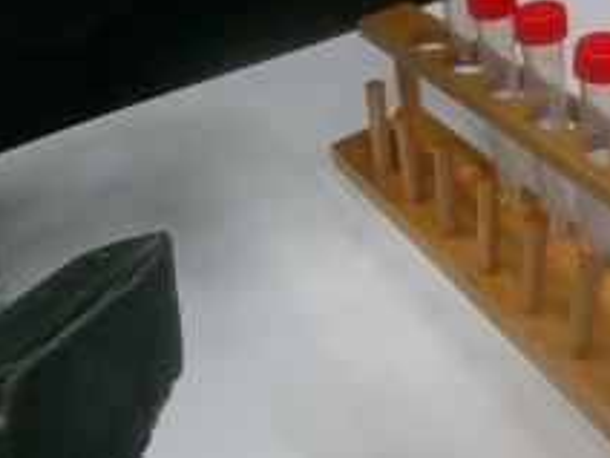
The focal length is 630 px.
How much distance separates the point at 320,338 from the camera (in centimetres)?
30.2

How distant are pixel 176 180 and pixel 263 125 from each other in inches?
2.82

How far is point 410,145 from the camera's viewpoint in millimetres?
304

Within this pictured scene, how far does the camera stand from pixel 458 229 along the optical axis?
312 millimetres

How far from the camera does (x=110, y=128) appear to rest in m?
0.47

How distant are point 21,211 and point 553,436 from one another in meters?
0.33

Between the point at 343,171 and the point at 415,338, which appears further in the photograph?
the point at 343,171

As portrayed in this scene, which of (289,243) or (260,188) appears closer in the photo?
(289,243)

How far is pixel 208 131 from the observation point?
17.66 inches

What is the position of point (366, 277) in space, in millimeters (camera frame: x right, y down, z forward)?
(33, 25, 324)

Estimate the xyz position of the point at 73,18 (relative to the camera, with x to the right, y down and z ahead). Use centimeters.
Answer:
(-10.0, -9.3, 29.7)

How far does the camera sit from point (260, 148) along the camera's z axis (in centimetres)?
42.4

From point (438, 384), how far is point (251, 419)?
0.269ft

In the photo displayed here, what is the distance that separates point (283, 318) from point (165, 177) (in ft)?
0.49

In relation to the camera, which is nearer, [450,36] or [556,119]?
[556,119]

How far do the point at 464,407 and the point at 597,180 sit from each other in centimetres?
11.0

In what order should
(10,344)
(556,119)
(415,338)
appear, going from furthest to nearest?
(415,338), (556,119), (10,344)

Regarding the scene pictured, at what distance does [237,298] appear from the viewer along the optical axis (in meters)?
0.33

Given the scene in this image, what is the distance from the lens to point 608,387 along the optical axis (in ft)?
0.77

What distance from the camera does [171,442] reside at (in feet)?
0.91

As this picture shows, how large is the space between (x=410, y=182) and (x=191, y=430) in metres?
0.15

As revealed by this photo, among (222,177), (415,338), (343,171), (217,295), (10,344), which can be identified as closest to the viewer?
(10,344)

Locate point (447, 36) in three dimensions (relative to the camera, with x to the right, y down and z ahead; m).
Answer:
(0.075, -0.101, 0.319)
